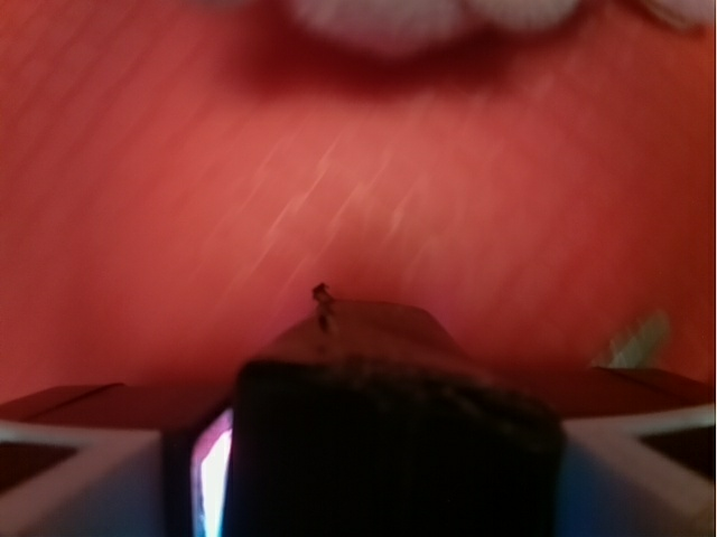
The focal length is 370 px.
Input: Camera distance of the point at column 473, row 115? Measure in millimeters.
Output: approx. 67 mm
Input: depth of the point at column 194, row 201
Measure in millimeters.
Output: approx. 66 mm
Input: I want to know how far the point at column 168, row 368 is from the camera. Measure in millimeters.
Output: approx. 67 mm
